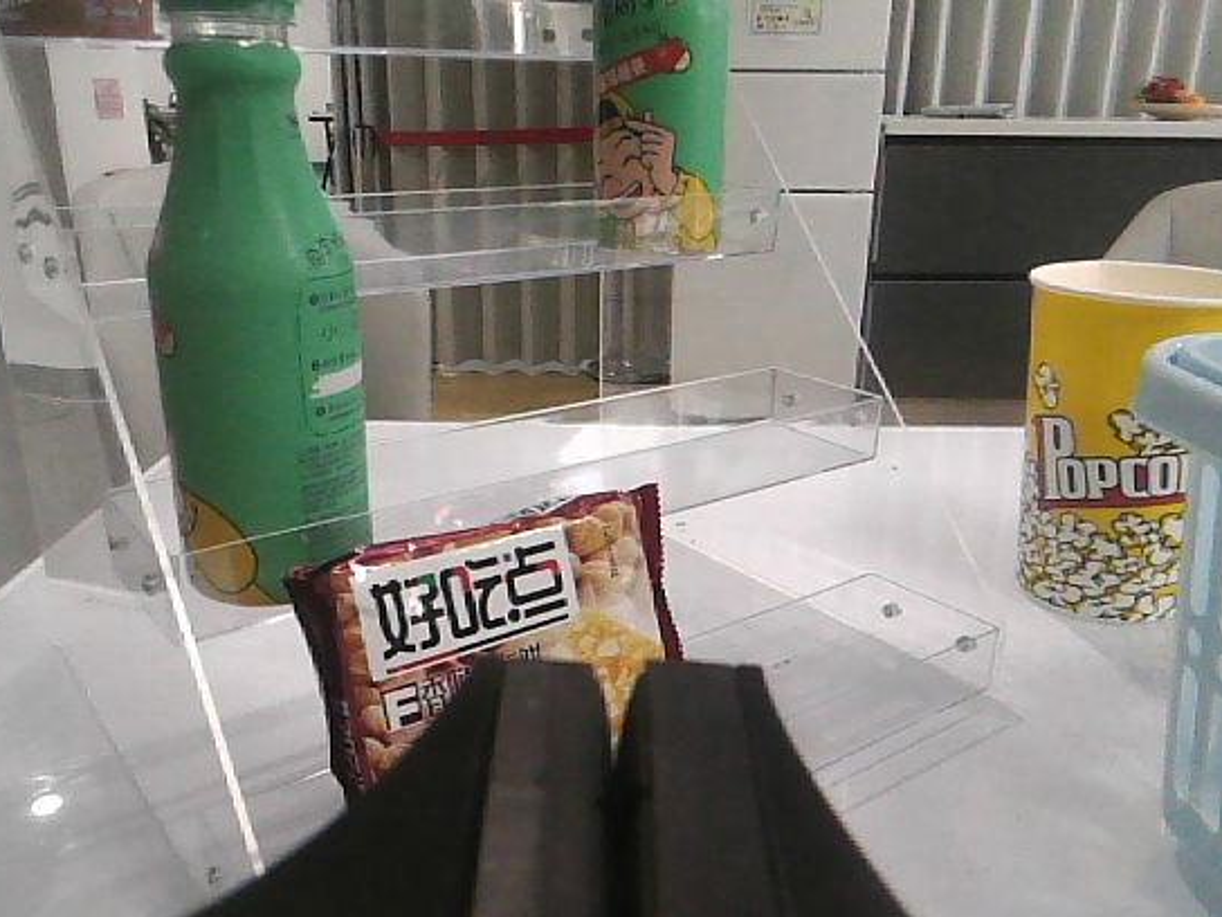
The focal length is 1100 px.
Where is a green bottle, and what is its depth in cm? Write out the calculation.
Pixel: (250, 268)
Edge pixels: (150, 309), (354, 289)
Span in the image = √((354 − 150)² + (309 − 289)²) = 205 px
Real span ≈ 6.4 cm
Distance = focal length × real span / span in the image = 1100 × 6.4 / 205 = 34.3 cm
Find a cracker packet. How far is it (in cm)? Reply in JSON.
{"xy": [555, 583], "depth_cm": 38.9}
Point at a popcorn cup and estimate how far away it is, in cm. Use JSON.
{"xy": [1104, 477], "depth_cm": 57.0}
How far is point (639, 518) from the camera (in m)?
0.418
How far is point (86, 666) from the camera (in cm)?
54.9
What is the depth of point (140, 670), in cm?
54.4
